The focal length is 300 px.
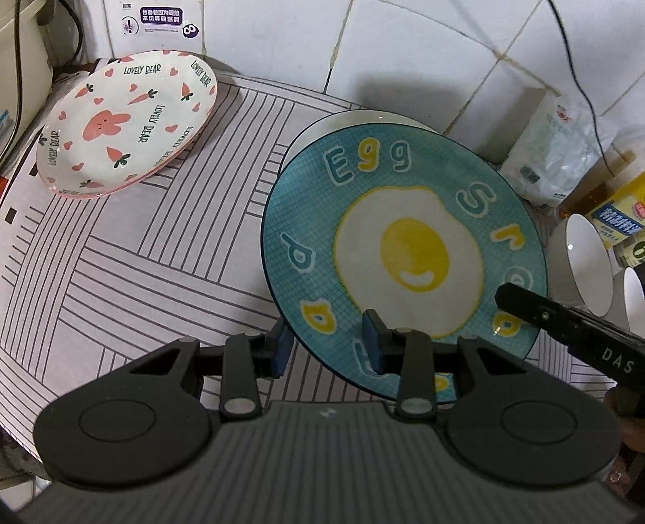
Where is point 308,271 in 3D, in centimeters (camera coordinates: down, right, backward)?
(1.1, -0.9, -16.4)

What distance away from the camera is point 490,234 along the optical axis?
18.9 centimetres

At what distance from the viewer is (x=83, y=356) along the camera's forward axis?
15.8cm

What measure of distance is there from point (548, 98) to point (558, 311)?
0.214 m

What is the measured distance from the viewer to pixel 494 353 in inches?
3.08

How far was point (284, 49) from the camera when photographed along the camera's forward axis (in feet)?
0.811

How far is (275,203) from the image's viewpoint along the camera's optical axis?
0.536ft

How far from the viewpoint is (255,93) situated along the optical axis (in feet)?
0.884

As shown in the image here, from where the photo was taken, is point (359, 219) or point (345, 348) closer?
point (345, 348)

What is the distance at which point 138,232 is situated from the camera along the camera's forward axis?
7.86 inches

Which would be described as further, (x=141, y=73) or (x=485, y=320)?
(x=141, y=73)

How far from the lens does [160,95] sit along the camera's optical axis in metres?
0.246

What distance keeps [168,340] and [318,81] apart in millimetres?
274

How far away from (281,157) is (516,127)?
0.800ft

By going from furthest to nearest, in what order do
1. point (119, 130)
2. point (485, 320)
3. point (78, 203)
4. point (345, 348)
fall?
point (119, 130)
point (78, 203)
point (485, 320)
point (345, 348)

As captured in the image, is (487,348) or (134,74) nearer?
(487,348)

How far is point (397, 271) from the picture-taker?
18.2 cm

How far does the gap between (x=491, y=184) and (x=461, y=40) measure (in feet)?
0.439

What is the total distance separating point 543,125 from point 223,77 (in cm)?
33.6

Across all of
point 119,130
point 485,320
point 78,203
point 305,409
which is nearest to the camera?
point 305,409

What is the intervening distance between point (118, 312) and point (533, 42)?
1.296 ft

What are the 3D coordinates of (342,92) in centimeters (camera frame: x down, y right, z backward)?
(-16.6, 1.9, -28.3)

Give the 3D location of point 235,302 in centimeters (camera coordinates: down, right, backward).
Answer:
(3.4, -6.1, -19.8)
